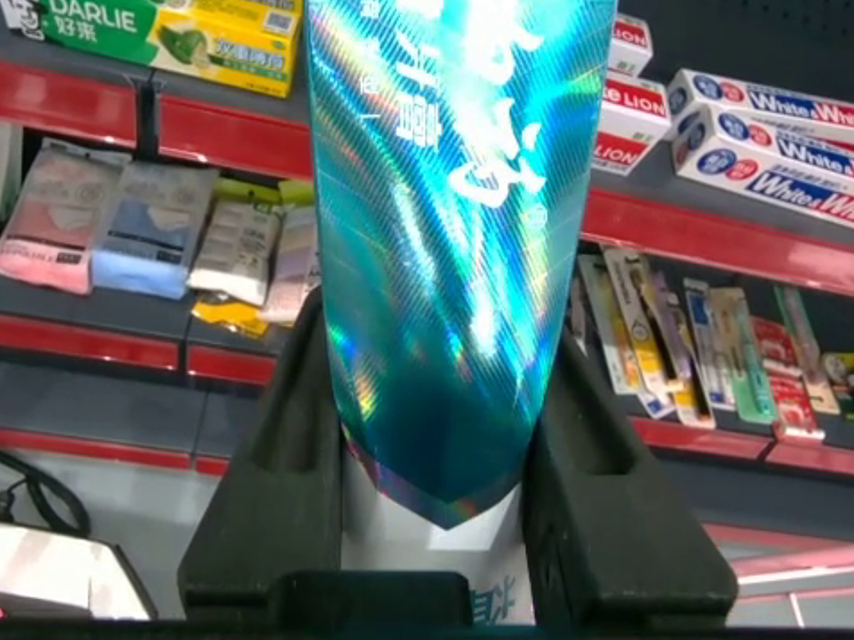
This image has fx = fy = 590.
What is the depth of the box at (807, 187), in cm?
45.3
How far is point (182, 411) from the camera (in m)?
1.140
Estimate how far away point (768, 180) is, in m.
0.460
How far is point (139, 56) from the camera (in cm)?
39.8
